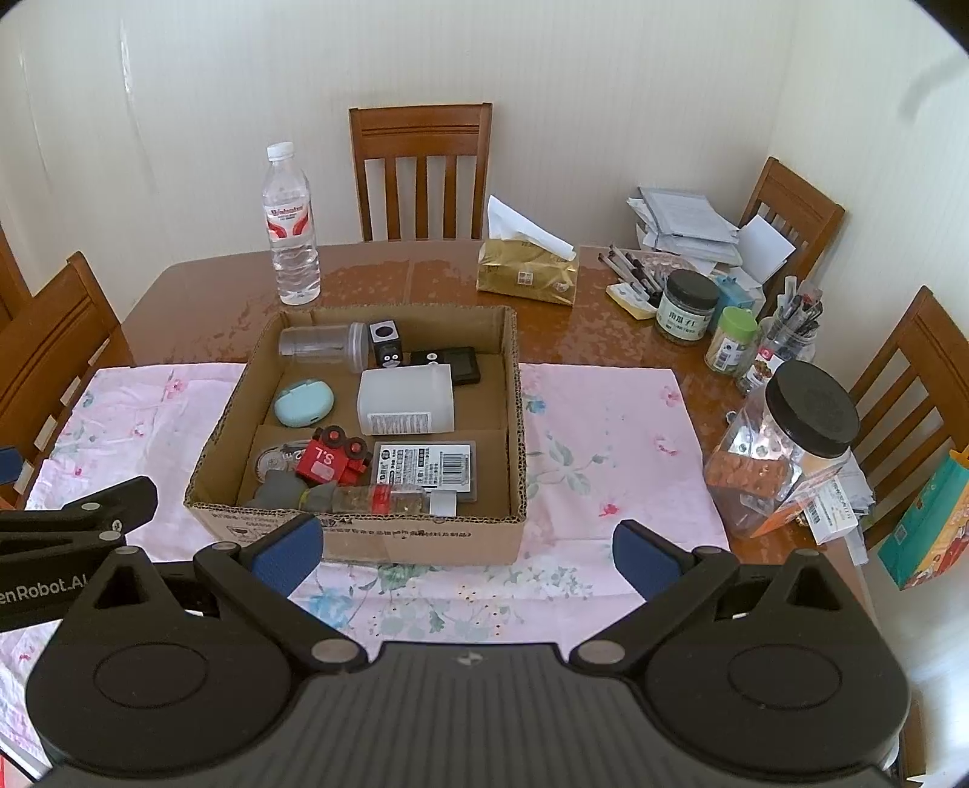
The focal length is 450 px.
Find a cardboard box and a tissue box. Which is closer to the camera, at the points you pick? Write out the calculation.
Cardboard box: pixel (486, 529), depth ≈ 29.1 cm
Tissue box: pixel (519, 269), depth ≈ 55.9 cm
Compare the depths: 29.1 < 55.9
Closer: cardboard box
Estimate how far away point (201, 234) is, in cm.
124.6
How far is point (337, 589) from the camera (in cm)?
32.7
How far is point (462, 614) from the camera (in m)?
0.318
